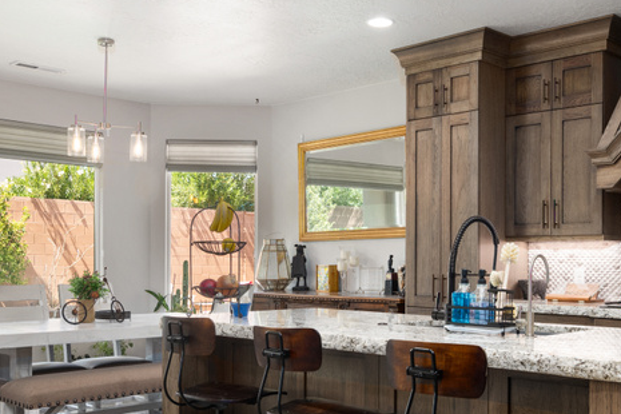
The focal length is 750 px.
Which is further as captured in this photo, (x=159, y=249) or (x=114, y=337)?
(x=159, y=249)

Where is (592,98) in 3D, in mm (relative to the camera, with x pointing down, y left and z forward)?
(-698, -1831, 4874)

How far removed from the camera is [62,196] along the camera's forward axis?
7.08 metres

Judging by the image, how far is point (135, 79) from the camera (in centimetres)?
663

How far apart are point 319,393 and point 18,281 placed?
4434mm

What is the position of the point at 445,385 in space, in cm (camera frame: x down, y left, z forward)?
(51, -39, 211)

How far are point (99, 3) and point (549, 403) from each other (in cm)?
360

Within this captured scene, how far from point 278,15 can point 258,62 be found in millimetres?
1167

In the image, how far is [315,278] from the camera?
7026mm

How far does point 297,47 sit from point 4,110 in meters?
2.85

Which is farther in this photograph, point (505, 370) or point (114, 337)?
point (114, 337)

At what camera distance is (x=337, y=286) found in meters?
6.66

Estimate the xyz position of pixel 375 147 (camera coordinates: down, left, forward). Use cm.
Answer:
(-51, -58, 659)

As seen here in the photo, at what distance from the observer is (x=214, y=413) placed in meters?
3.49

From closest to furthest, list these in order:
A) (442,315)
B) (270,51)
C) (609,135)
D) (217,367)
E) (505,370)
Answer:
(505,370) < (442,315) < (217,367) < (609,135) < (270,51)

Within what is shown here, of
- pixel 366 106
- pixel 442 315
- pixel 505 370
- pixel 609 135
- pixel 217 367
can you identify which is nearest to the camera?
pixel 505 370

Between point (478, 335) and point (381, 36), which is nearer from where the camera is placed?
point (478, 335)

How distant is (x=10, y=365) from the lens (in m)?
4.78

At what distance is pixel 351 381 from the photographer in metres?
2.91

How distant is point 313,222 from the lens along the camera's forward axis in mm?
7128

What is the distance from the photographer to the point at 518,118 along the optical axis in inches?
207

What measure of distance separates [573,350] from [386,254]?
14.2ft

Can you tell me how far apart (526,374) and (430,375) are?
0.45 metres
